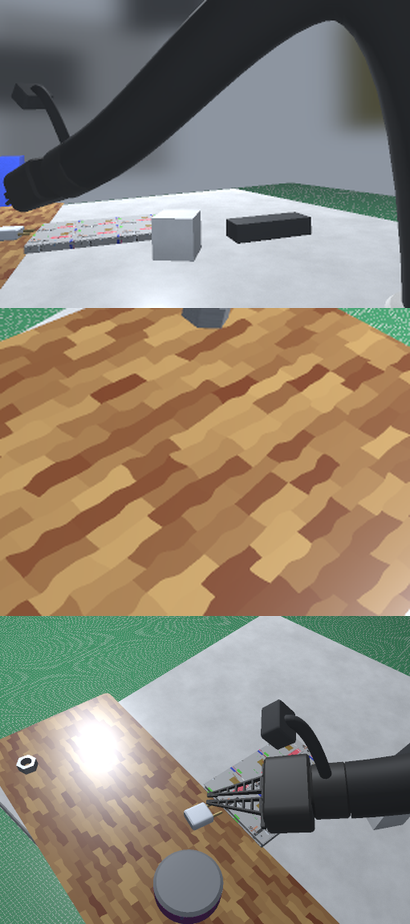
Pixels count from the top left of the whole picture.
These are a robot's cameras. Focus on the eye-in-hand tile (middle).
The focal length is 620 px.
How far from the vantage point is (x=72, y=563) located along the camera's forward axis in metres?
0.234

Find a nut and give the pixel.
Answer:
(203,311)

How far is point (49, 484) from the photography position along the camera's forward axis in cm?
26.2

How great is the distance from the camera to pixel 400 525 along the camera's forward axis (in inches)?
11.23

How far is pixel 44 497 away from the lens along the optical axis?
25.6 centimetres

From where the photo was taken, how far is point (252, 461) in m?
0.298

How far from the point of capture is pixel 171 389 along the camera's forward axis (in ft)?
1.072
